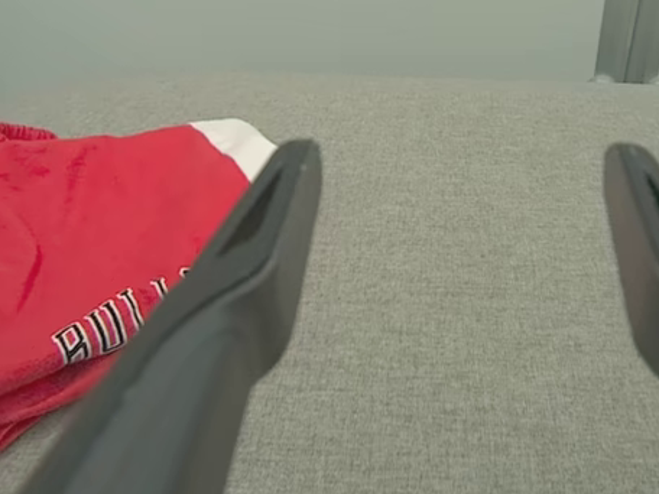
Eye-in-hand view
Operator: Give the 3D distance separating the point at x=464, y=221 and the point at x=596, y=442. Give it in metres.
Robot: 0.126 metres.
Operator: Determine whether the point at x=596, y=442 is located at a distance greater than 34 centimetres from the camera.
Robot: No.
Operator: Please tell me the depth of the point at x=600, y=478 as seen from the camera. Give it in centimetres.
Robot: 24.1 centimetres.
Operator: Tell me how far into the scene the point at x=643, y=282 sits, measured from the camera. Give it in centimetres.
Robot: 8.3 centimetres.
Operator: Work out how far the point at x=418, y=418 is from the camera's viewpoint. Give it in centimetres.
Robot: 26.5 centimetres.
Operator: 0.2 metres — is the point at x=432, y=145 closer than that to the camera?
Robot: No.
